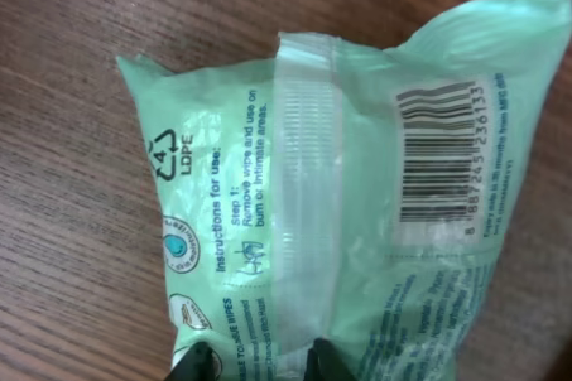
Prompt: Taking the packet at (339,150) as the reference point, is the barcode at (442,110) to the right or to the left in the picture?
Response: Right

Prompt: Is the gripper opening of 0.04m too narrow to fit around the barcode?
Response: No

